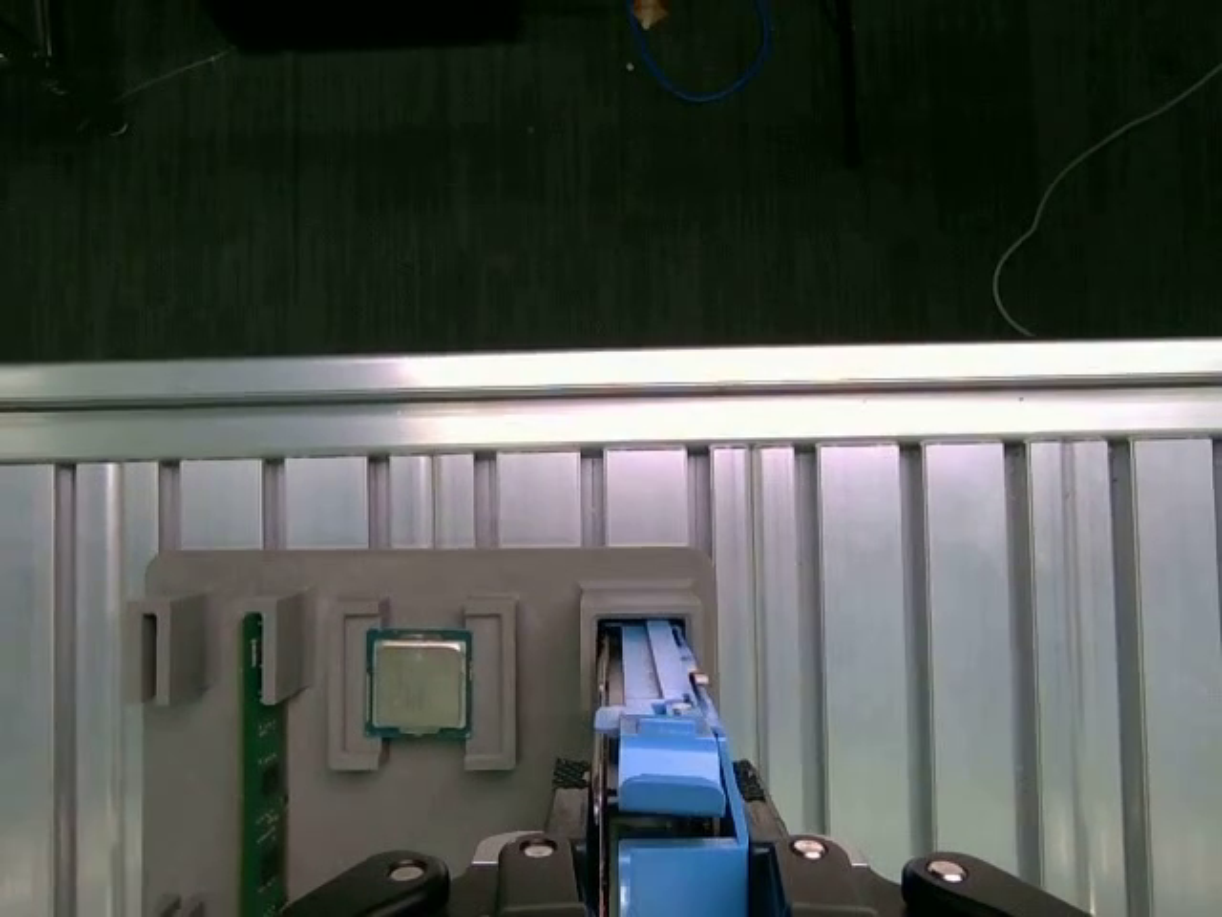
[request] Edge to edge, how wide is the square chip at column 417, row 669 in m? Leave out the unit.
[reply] 0.035
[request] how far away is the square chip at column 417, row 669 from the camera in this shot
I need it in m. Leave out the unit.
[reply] 0.260
